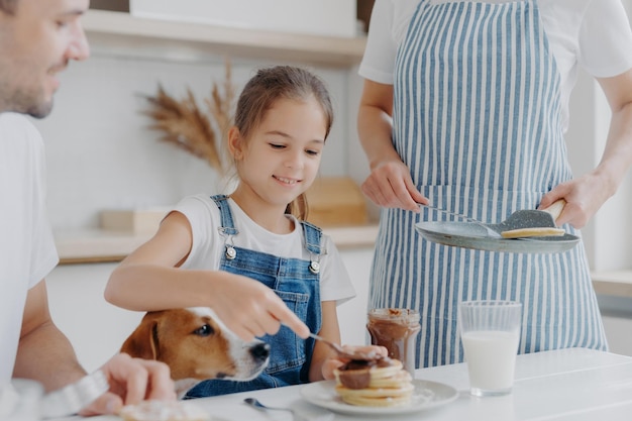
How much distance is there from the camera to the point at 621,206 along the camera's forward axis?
8.54ft

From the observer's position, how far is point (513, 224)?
1343 mm

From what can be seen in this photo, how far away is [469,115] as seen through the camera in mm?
1542

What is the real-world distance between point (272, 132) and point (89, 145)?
5.04 ft

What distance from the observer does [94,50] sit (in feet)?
9.26

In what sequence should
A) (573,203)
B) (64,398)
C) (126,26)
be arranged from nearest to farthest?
(64,398) → (573,203) → (126,26)

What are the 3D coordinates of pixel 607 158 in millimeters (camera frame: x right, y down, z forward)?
(519, -94, 1520)

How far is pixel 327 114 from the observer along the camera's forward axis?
1.53 meters

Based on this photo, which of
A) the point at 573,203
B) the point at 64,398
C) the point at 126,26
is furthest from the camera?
the point at 126,26

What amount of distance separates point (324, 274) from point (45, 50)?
733 millimetres

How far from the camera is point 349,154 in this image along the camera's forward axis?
3414mm

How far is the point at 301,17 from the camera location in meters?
2.88

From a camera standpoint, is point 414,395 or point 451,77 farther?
point 451,77

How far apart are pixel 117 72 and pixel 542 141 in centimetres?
176

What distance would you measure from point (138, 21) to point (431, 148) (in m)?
1.32

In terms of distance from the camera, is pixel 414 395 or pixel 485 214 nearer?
pixel 414 395

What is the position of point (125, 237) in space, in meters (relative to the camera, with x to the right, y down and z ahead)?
(-0.54, 0.08, 2.44)

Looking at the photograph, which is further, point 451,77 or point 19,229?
point 451,77

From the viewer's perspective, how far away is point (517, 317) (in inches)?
44.9

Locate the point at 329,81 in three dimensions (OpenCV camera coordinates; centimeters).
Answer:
(5, -51, 335)

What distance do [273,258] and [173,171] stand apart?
1.63 metres

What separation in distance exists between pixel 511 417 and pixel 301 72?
2.56ft

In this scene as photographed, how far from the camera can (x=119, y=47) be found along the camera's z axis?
286 cm
